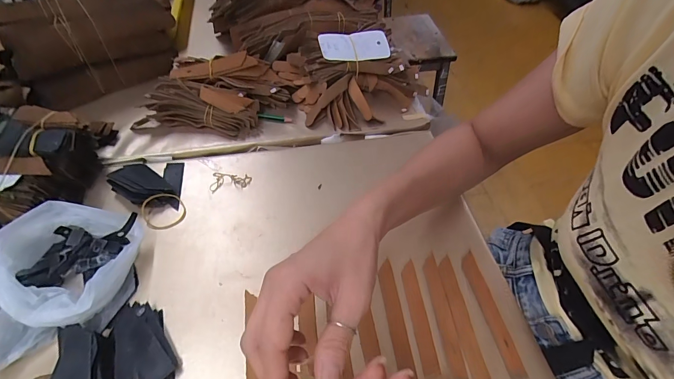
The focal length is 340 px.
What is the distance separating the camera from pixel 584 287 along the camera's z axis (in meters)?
0.266

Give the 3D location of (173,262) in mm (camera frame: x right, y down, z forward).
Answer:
(-178, 80, 371)

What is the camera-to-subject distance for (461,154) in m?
0.347

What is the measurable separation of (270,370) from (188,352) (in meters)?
0.160

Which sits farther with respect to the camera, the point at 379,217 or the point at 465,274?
the point at 465,274

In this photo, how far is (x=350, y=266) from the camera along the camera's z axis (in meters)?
0.230

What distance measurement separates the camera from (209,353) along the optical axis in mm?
316

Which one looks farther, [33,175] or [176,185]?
[176,185]

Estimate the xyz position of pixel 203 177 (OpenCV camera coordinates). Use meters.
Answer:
(-0.173, -0.015, 0.442)

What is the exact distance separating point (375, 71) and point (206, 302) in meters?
0.388

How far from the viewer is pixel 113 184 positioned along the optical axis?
40.4 centimetres

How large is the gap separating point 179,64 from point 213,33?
0.514 ft

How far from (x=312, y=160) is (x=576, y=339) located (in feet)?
1.180

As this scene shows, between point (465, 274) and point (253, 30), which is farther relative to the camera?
point (253, 30)

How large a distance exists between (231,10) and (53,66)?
10.26 inches

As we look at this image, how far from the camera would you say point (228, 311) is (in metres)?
0.339

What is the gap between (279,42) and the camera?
552 millimetres

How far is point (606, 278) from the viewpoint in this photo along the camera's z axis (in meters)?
0.245

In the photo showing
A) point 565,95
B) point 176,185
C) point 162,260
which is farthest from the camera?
point 176,185

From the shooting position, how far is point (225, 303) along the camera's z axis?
0.344m

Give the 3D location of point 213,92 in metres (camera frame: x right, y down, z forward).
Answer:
(-0.171, -0.134, 0.472)

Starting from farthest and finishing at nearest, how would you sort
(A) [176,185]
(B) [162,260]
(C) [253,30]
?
(C) [253,30] → (A) [176,185] → (B) [162,260]

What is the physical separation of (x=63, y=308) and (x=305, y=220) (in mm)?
238
